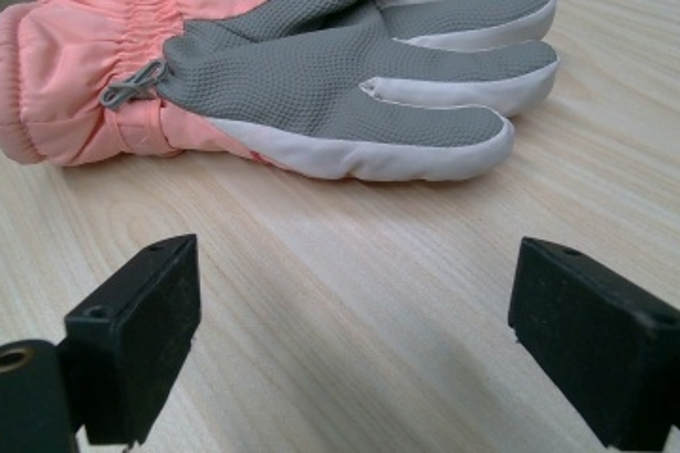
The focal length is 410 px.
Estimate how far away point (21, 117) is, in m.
0.146
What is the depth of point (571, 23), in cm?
18.9
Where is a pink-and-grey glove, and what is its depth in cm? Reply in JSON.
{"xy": [308, 85], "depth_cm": 14.5}
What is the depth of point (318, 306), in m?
0.137
